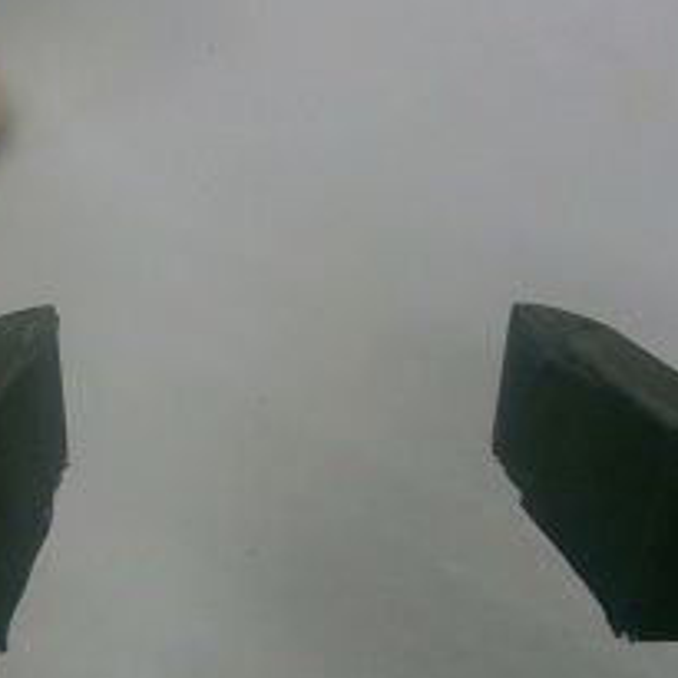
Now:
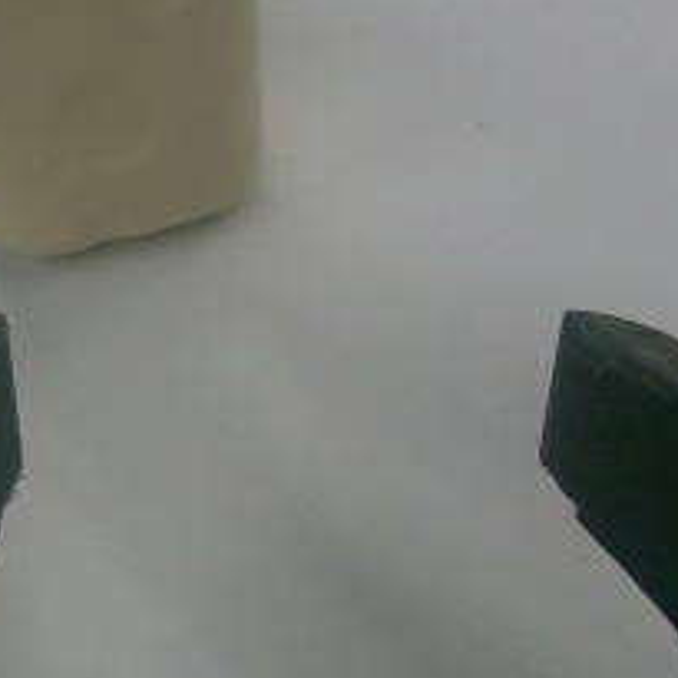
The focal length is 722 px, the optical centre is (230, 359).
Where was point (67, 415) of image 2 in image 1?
out of view
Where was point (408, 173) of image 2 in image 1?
[147, 100]
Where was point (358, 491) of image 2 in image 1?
[82, 377]
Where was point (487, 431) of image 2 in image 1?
[198, 311]
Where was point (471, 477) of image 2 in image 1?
[180, 352]
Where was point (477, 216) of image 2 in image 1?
[205, 129]
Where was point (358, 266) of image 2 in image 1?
[97, 187]
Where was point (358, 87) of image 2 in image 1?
[108, 29]
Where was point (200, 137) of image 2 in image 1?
out of view
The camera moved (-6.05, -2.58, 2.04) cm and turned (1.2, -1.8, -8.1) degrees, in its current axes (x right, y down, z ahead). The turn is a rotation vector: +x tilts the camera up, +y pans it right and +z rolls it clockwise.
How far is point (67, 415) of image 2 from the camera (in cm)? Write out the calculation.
In image 1: out of view, so can't triangulate
Depth by eye ≈ 17.6 cm
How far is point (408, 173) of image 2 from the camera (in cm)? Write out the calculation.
In image 1: (147, 100)
Lens distortion: small
Corrected for the turn = (147, 100) rotated by (-1.2, 1.8, 8.1) degrees = (206, 110)
Disparity in x = 206 − 408 = -202 px
Pixels from centre = 206 − 230 = -24 px
Depth = (focal length × move right − pixels from centre × move ahead) / disparity = (722 × (-6.05) − (-24) × 2.04) / (-202) = (-4368.1 − (-48.96)) / (-202) = -4319.14 / (-202) = 21.4 cm
